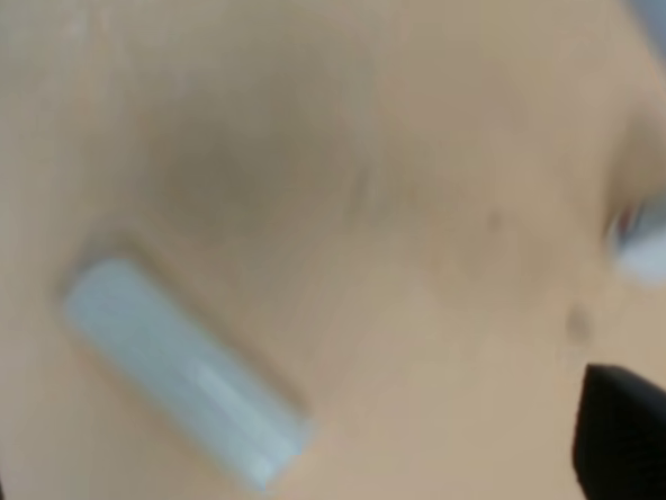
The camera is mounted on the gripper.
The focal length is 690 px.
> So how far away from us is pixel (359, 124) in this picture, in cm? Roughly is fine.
48 cm.
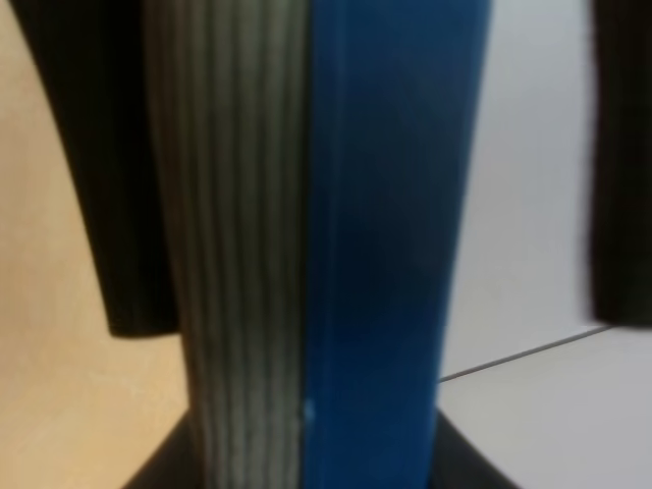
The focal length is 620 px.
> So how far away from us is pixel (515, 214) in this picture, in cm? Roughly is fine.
50 cm.
